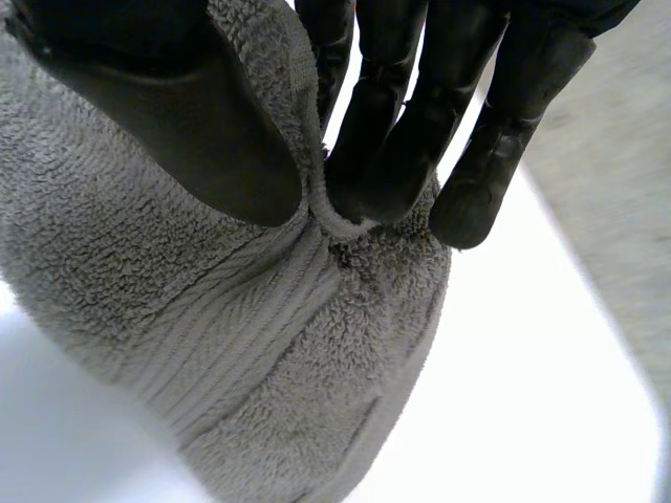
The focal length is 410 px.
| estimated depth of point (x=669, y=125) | 48.1 cm |
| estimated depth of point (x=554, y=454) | 40.0 cm |
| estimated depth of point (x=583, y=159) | 54.9 cm |
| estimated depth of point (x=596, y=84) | 51.8 cm |
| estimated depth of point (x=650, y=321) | 54.3 cm |
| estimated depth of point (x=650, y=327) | 54.5 cm |
